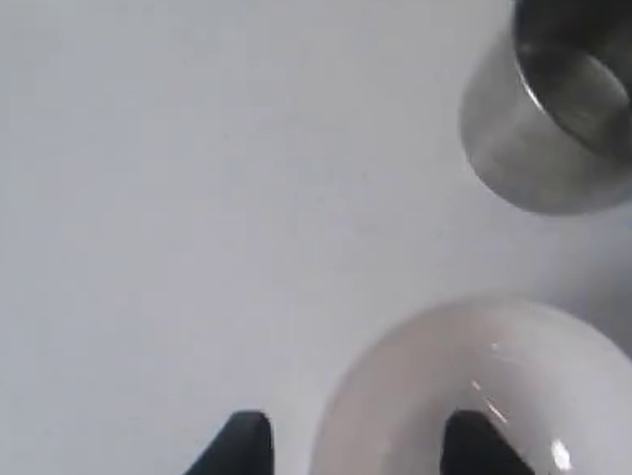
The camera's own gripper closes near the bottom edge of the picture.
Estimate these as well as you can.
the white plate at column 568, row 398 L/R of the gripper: Right.
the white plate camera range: 29.1 cm.
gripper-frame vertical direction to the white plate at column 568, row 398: Down.
